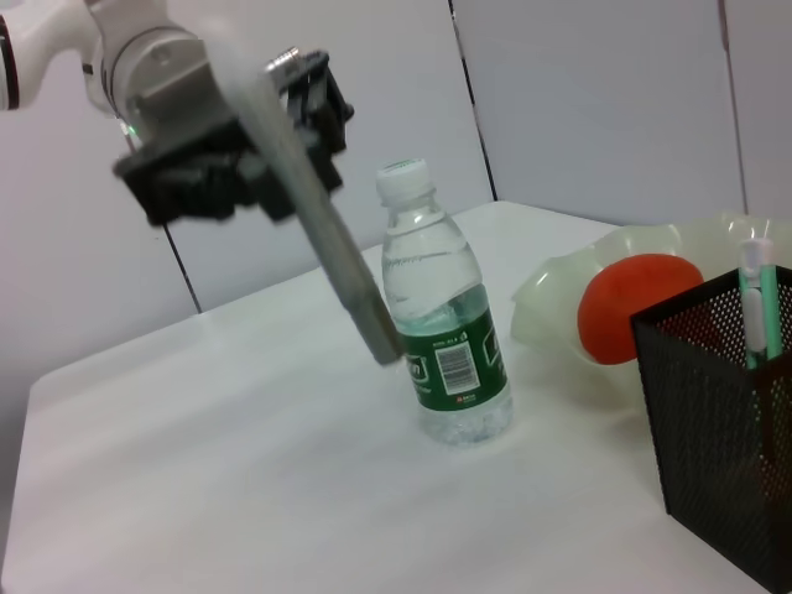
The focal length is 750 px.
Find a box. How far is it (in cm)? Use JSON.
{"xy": [718, 434], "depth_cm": 30.1}
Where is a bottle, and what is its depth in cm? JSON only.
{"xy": [444, 335], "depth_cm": 43.6}
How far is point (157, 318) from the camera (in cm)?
88.6
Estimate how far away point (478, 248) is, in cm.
82.9
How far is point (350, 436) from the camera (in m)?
0.522
